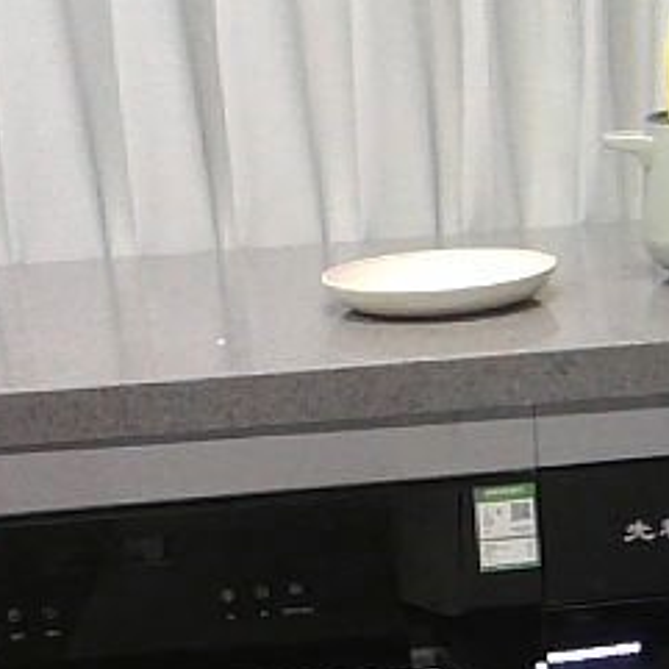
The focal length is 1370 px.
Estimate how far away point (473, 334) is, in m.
1.016
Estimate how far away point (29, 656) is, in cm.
99.7
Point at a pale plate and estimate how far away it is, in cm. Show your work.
Pixel: (487, 287)
Endpoints: (332, 289), (548, 275)
Span in the image = √((548 − 332)² + (289 − 275)²) = 216 px
Real span ≈ 17.2 cm
Depth = focal length × real span ÷ span in the image = 1370 × 17.2 ÷ 216 = 109.1 cm
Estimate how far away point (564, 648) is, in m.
1.031
